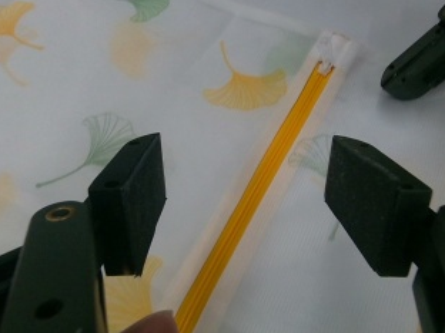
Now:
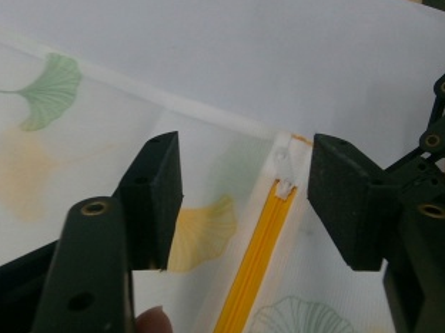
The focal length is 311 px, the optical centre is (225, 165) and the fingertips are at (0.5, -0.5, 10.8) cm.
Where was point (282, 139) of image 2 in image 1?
[326, 33]
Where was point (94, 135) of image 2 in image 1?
[181, 29]
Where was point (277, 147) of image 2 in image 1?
[322, 37]
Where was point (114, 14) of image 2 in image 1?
out of view
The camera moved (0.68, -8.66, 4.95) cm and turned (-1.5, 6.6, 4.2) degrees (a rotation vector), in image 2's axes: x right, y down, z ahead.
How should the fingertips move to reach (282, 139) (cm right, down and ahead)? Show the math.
Match in image 1: (326, 33)
Lens distortion: small
Corrected for the turn = (326, 33) rotated by (1.5, -6.6, -4.2) degrees = (279, 22)
Parallax in y = 22 − 139 = -117 px
Pixels from centre = 22 − 165 = -143 px
Depth = (focal length × move down − pixels from centre × move ahead) / parallax = (311 × (-8.66) − (-143) × 4.95) / (-117) = (-2693.26 − (-707.85)) / (-117) = -1985.41 / (-117) = 17.0 cm
Right of the camera = (x − centre x) × depth / focal length = (282 − 225) × 17.0 / 311 = 3.1 cm
Down from the camera = (y − centre y) × depth / focal length = (139 − 165) × 17.0 / 311 = -1.4 cm
From the fingertips = (right, down, depth) − fingertips = (3.1, -1.4, 17.0) − (0.5, -0.5, 10.8) = (2.6, -0.9, 6.2) cm
Would closing now pinch that exact spot? no
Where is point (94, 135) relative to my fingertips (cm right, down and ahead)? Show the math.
Match in image 1: (181, 29)
Lens distortion: small
Corrected for the turn = (181, 29) rotated by (1.5, -6.6, -4.2) degrees = (132, 21)
Parallax in y = 21 − 135 = -114 px
Pixels from centre = 21 − 165 = -144 px
Depth = (focal length × move down − pixels from centre × move ahead) / parallax = (311 × (-8.66) − (-144) × 4.95) / (-114) = (-2693.26 − (-712.8)) / (-114) = -1980.46 / (-114) = 17.4 cm
Right of the camera = (x − centre x) × depth / focal length = (94 − 225) × 17.4 / 311 = -7.3 cm
Down from the camera = (y − centre y) × depth / focal length = (135 − 165) × 17.4 / 311 = -1.7 cm
From the fingertips = (right, down, depth) − fingertips = (-7.3, -1.7, 17.4) − (0.5, -0.5, 10.8) = (-7.8, -1.2, 6.6) cm
Would closing now pinch that exact spot? no
